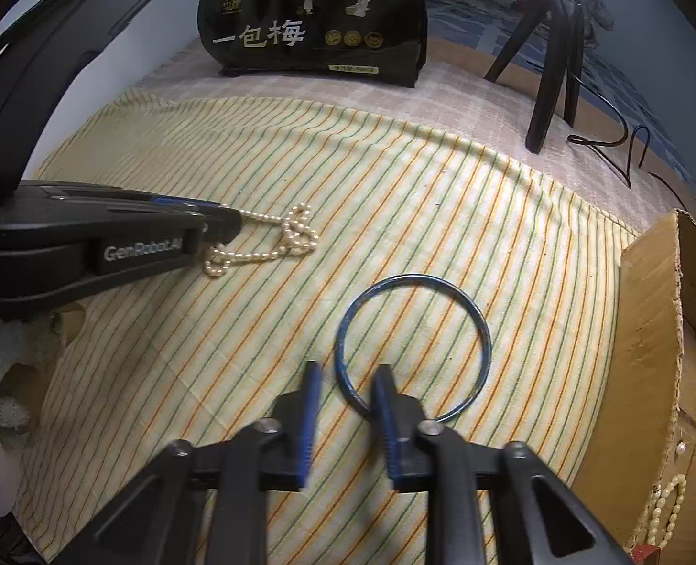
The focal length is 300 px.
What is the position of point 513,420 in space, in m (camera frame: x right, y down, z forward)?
(0.075, 0.061, 0.107)

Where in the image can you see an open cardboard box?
[652,321]

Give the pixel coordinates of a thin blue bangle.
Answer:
[484,340]

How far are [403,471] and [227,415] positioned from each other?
3.34 inches

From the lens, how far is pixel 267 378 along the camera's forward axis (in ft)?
0.395

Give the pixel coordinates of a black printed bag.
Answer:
(312,25)

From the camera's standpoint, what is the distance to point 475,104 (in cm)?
21.6

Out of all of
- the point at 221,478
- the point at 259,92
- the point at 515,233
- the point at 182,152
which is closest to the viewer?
the point at 221,478

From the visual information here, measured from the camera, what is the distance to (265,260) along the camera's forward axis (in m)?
0.146

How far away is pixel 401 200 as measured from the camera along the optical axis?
15.9 cm

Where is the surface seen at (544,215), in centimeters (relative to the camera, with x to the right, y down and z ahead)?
(12.5, -4.4, 15.4)

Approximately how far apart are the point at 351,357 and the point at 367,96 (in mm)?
214

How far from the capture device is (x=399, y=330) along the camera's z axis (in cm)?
12.8

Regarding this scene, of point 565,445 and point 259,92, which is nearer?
point 565,445

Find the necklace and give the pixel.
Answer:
[293, 235]

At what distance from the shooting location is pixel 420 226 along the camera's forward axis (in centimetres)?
15.2

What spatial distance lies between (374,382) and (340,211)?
92 mm

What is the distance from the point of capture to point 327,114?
19.8cm

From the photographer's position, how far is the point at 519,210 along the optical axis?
0.155 m

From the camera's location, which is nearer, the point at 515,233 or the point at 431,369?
the point at 431,369

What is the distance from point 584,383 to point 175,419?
0.682 feet
